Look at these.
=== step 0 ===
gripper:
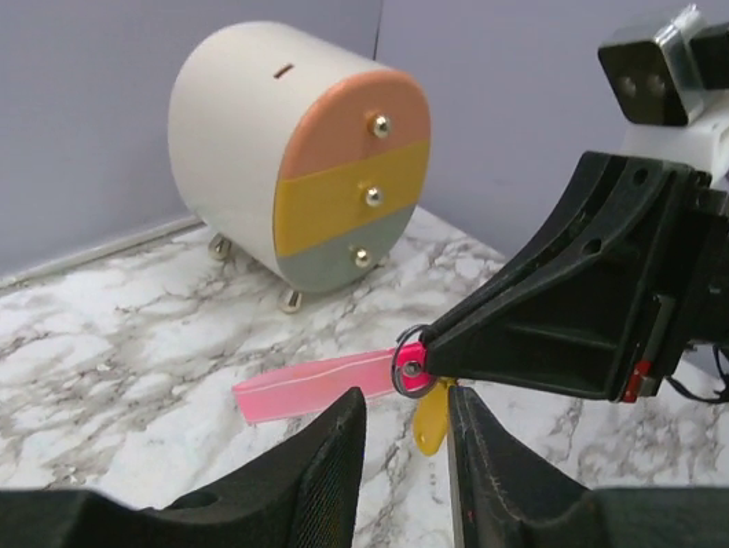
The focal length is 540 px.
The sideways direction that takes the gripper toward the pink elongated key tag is left.
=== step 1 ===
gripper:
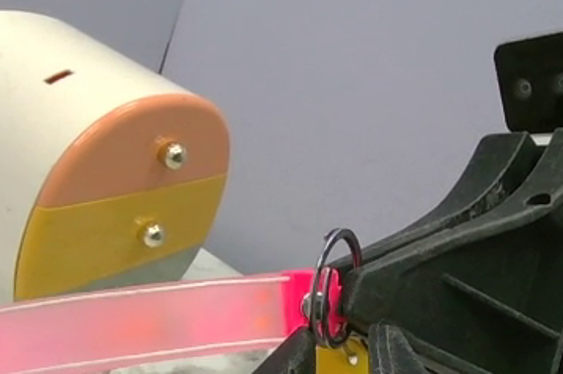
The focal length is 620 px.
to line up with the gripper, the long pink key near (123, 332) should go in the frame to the right.
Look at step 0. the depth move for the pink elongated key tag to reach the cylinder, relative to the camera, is farther
